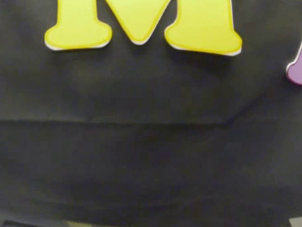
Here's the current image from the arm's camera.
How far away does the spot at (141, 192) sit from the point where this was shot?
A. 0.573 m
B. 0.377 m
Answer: A
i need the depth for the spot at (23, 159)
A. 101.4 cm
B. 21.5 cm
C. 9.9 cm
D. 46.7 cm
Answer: D
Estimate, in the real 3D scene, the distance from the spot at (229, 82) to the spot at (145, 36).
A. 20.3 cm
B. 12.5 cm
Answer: A
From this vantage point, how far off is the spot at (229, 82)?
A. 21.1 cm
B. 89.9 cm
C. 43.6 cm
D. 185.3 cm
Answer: C
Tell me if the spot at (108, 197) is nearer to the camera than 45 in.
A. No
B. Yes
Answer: B
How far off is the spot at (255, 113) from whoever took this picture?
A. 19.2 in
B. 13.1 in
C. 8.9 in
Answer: A
